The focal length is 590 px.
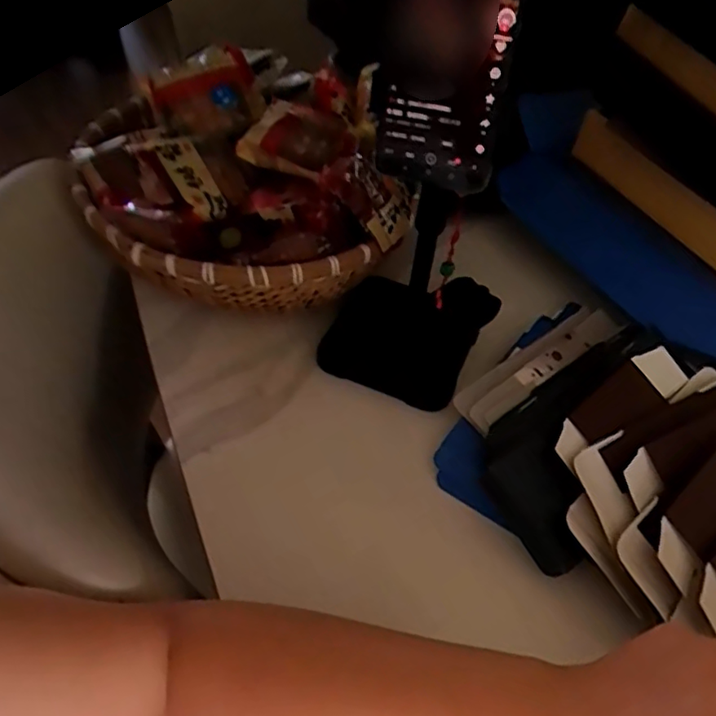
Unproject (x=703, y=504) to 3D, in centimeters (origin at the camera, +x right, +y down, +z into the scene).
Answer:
(22.5, 9.5, 38.3)

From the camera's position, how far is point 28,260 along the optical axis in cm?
63.5

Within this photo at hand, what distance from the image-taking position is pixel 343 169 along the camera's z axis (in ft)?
1.514

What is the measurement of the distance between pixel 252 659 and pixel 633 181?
512 mm

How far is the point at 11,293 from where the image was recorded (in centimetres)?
70.5

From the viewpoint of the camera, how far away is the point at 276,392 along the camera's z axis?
19.88 inches

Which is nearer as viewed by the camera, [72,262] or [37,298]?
[72,262]

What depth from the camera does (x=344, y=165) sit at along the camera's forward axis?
0.458 metres

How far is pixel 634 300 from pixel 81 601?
0.511 m

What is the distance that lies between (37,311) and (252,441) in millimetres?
430

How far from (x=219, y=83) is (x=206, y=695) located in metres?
0.458

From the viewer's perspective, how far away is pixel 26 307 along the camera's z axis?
2.402 ft

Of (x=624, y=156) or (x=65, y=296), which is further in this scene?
(x=65, y=296)

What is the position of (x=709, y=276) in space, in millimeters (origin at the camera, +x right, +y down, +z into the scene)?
(321, -74, 536)

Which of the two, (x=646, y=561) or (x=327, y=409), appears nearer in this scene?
(x=646, y=561)

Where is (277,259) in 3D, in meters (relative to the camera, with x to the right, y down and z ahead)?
(-0.065, -0.079, 0.474)

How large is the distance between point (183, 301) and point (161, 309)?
31 millimetres

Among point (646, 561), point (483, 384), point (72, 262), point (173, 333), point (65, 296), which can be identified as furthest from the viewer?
point (65, 296)

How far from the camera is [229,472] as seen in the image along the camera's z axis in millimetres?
463

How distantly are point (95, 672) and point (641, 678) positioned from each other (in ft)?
0.824

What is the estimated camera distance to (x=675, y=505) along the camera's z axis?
0.381m

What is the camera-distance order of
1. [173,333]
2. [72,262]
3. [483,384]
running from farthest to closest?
[72,262] → [173,333] → [483,384]

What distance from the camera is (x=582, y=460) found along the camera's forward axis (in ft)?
1.314
